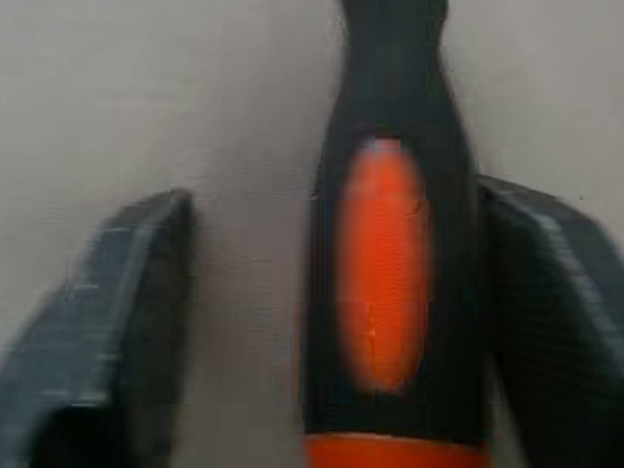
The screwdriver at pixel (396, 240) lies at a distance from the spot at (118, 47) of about 6.1 centimeters.
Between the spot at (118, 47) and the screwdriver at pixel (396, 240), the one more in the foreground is the screwdriver at pixel (396, 240).
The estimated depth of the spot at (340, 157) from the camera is 9.1 centimeters.
